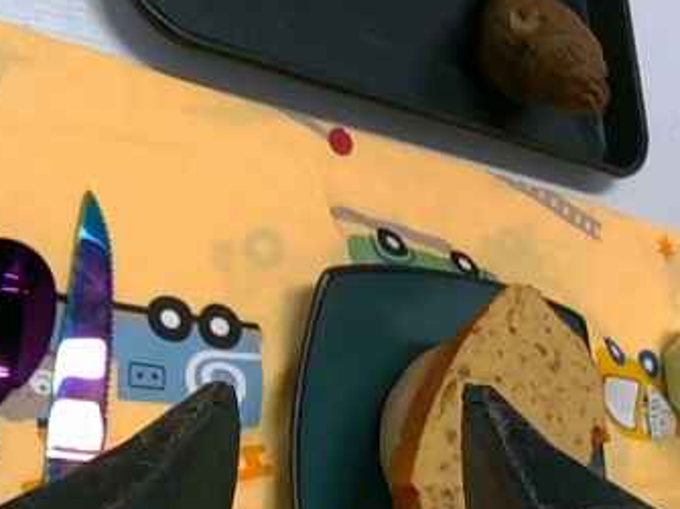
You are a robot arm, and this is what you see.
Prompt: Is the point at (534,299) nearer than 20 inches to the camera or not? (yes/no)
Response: Yes.

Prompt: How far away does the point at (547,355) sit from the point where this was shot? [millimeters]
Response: 326 millimeters.

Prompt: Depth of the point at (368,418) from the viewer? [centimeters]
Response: About 33 centimeters from the camera.

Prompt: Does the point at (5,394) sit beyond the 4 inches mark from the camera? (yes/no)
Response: Yes.

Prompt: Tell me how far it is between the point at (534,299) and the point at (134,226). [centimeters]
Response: That's roughly 17 centimeters.

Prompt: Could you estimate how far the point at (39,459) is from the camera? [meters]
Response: It's about 0.27 meters away.

